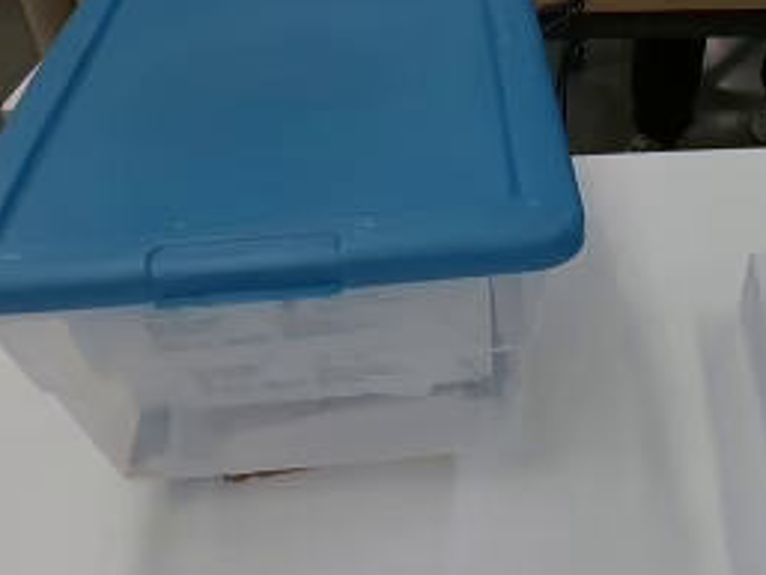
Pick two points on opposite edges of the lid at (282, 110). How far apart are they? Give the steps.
True size ≈ 29.3 cm
Opposite edges: (0, 134), (550, 88)
Size in pixels = √((550 - 0)² + (134 - 88)²) = 552 px
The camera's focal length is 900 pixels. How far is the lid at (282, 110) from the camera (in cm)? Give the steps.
Distance = focal length × true size / size in pixels = 900 × 29.3 / 552 = 47.8 cm
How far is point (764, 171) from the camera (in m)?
0.747
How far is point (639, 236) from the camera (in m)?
0.701
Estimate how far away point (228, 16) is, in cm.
60.4
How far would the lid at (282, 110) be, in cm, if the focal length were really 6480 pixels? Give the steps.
Distance = focal length × true size / size in pixels = 6480 × 29.3 / 552 = 344.0 cm
